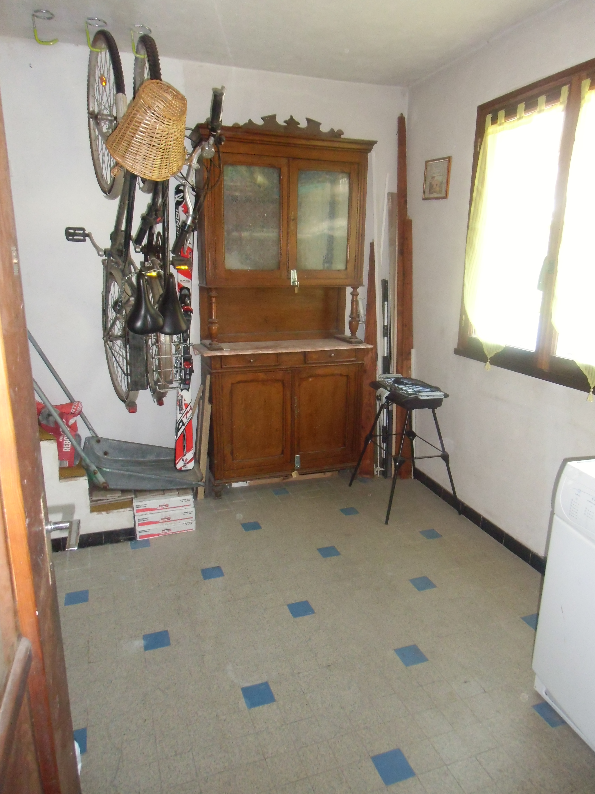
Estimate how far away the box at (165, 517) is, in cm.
309.3
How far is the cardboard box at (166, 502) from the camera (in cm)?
308.3
